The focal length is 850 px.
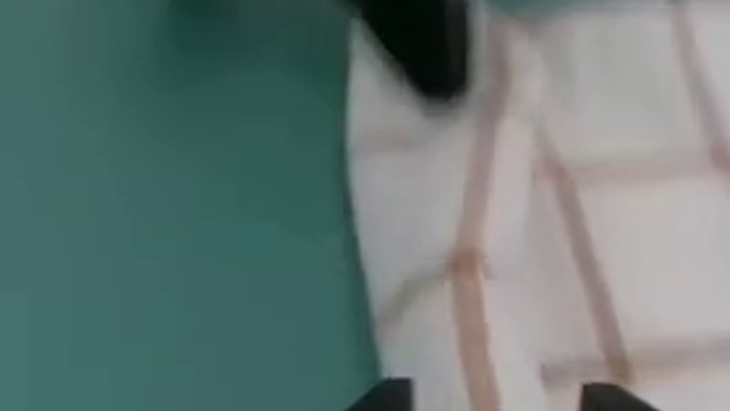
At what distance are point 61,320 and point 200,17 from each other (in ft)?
0.41

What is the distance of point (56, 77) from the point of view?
30.6 centimetres

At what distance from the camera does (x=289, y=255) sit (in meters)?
0.26

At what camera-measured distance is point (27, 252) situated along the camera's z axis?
0.27 meters

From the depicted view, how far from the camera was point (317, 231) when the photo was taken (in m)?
0.26

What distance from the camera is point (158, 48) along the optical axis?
30.9cm

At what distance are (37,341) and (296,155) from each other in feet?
0.32

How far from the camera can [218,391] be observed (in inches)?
9.24

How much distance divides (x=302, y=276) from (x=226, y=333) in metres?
0.03

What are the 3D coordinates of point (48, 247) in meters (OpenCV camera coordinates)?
(-0.097, 0.013, 0.265)

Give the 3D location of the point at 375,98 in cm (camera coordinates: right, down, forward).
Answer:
(0.4, -3.4, 27.5)

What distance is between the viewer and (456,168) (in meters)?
0.26

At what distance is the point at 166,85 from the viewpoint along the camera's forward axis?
0.984ft

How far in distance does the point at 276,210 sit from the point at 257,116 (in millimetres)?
39

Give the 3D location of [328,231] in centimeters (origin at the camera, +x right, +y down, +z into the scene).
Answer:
(-1.1, 0.8, 26.1)

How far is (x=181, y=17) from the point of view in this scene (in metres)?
0.32

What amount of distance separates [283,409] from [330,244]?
53mm

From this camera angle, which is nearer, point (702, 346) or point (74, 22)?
point (702, 346)

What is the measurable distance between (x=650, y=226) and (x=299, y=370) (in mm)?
110
